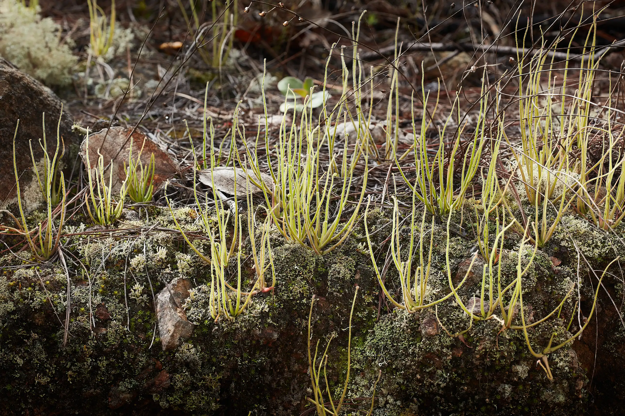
Input: In terms of distance from the camera, by what margin does the green seedling leaf seen at column 300, row 105 exceed pixel column 418, row 330? Answer in a sentence.
Output: The distance from the camera to the green seedling leaf seen at column 300, row 105 minus the distance to pixel column 418, row 330 comes out to 6.9 inches.
Input: What's the z-distance of the gray weathered leaf seen at column 229, row 178 from the camera? Answer in a sentence.
Output: The picture puts the gray weathered leaf seen at column 229, row 178 at a depth of 15.5 inches.
Input: What's the distance from my viewpoint to pixel column 72, row 324? Answer in a sentence.
Output: In camera coordinates, pixel column 72, row 324 has a depth of 12.6 inches.
